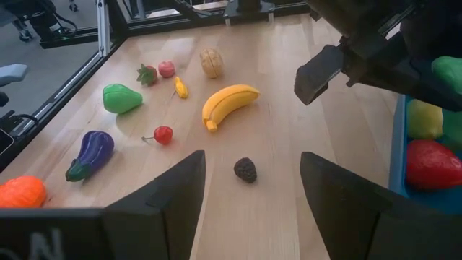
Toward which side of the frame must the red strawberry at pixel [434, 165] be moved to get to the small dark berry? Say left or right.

Left

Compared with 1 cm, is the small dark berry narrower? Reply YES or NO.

NO

